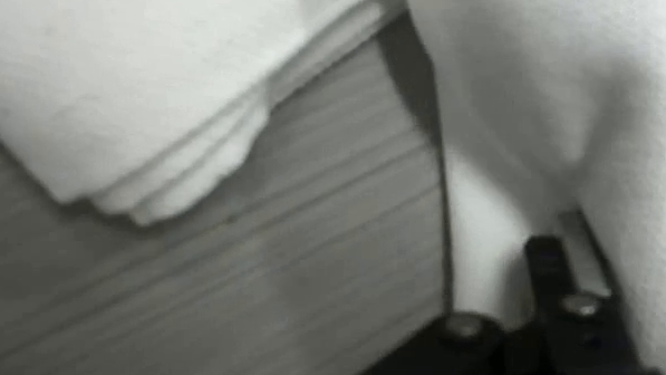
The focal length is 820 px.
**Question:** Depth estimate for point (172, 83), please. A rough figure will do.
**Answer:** 14 centimeters

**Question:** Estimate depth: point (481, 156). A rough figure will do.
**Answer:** 16 centimeters

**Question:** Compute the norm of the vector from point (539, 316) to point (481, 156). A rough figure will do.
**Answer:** 5 centimeters

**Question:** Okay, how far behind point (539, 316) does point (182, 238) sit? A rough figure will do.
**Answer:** 4 centimeters

